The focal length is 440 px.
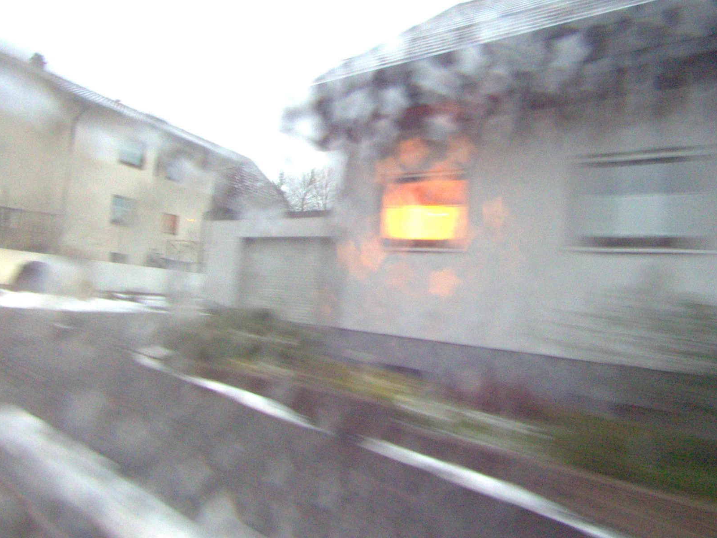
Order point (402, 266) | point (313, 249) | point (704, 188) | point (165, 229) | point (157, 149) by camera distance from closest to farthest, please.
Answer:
1. point (704, 188)
2. point (402, 266)
3. point (313, 249)
4. point (157, 149)
5. point (165, 229)

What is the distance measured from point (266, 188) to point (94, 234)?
549 inches

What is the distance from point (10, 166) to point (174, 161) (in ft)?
24.4

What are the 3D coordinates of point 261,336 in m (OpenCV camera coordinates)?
(-1.27, 0.87, 5.90)

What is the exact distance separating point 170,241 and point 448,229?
22624 mm

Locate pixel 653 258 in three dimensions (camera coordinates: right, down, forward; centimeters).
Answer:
(307, -11, 442)

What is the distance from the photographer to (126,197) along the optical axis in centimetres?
2177

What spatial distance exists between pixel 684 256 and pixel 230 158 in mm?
24125

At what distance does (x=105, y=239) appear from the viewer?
21.0 meters

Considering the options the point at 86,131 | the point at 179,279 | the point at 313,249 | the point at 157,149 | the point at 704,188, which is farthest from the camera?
the point at 157,149

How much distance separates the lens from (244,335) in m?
5.85

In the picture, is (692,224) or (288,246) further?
(288,246)

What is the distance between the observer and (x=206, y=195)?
27.1 metres

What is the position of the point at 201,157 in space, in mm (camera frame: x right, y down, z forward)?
(-9153, -6248, 26747)

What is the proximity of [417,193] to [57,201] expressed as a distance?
62.8ft

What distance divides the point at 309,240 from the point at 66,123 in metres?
15.8

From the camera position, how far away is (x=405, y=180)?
6.37 meters

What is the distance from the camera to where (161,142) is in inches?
979

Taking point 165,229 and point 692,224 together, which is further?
point 165,229

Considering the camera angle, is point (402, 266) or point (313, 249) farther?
point (313, 249)

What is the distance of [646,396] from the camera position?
4.31 m

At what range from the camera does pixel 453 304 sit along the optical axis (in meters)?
5.61

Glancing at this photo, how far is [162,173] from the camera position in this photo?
24.8 metres
